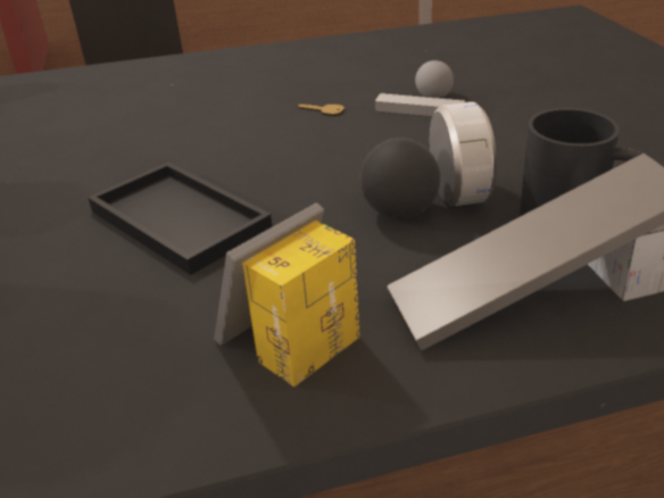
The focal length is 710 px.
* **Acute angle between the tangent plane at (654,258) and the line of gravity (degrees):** 0
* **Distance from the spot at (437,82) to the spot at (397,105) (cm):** 5
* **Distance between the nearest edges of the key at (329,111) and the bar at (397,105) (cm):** 4
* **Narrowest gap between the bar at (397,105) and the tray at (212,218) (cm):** 23
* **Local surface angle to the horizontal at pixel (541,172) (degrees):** 90
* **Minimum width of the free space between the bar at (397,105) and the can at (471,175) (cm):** 12
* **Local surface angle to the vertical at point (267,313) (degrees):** 0
